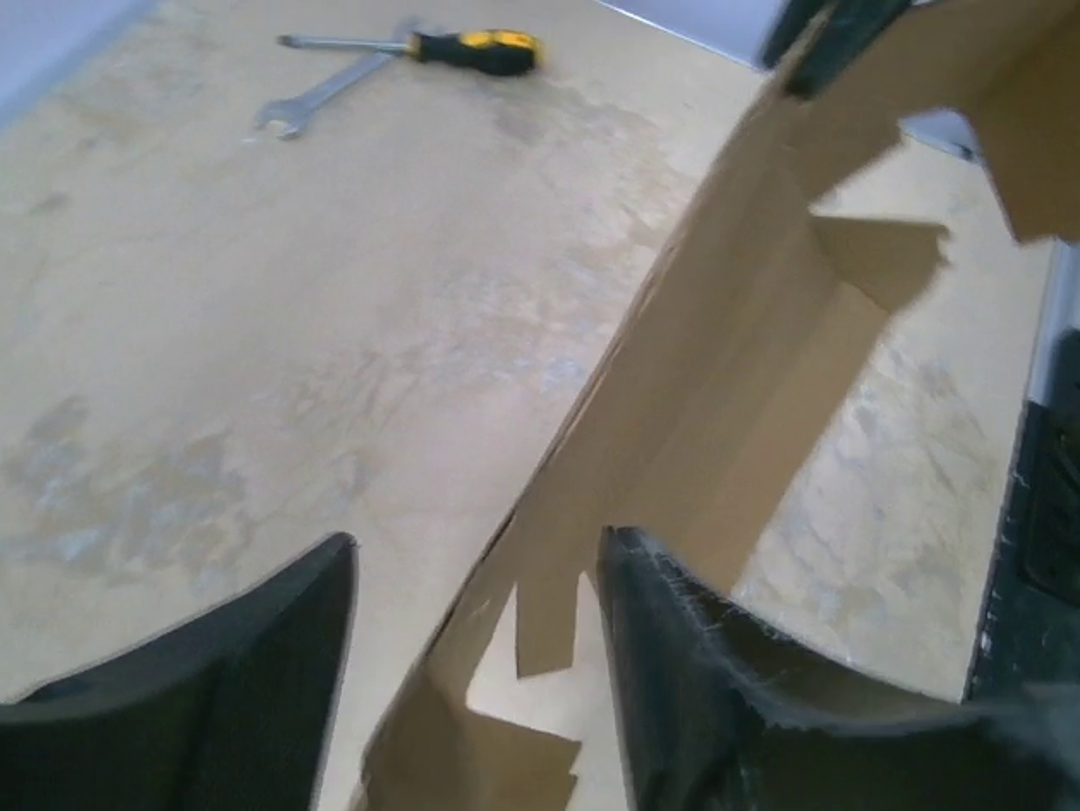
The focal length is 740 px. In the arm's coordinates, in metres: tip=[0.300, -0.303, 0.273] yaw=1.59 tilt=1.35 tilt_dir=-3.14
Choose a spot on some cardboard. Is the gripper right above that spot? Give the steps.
Cardboard: at (1049, 115)
Spot straight below the gripper: (475, 714)
Offset right in the image ≈ 0.160 m
Offset up in the image ≈ 0.130 m
Image right, in the arm's axes = (cos(yaw), sin(yaw)) = (cos(1.59), sin(1.59)) = (-0.019, 1.000)
Image up, in the arm's axes = (-sin(yaw), cos(yaw)) = (-1.000, -0.019)
Move = offset right · image right + offset up · image up = 0.160 · (-0.019, 1.000) + 0.130 · (-1.000, -0.019) = (-0.133, 0.158) m
Target = tip + move = (0.300, -0.303) + (-0.133, 0.158) = (0.167, -0.145) m
Distance to move = √((-0.133)² + 0.158²) = 0.207 m
Lined up (within 0.02 m)? 0.207 ≥ 0.02, so no
